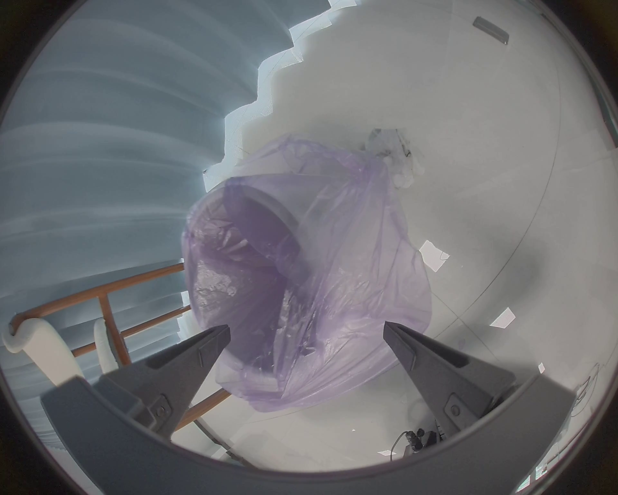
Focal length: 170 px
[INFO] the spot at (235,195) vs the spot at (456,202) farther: The spot at (456,202)
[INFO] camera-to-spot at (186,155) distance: 13.7 inches
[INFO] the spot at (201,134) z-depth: 13.1 inches
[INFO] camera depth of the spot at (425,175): 10.1 inches
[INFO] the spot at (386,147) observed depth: 8.8 inches
